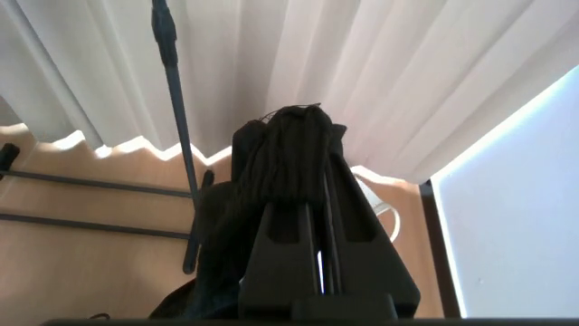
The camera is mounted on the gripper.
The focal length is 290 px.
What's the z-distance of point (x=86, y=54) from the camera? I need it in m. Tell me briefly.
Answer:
Measured from the camera, point (x=86, y=54) is 0.839 m away.
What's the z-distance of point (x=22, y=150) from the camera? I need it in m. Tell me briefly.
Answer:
Measured from the camera, point (x=22, y=150) is 1.142 m away.
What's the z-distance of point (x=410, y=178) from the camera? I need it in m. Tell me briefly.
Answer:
Measured from the camera, point (x=410, y=178) is 1.345 m away.
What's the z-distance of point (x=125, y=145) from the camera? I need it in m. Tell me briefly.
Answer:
Measured from the camera, point (x=125, y=145) is 1.222 m away.
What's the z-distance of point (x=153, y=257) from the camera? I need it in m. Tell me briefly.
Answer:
Measured from the camera, point (x=153, y=257) is 1.029 m away.
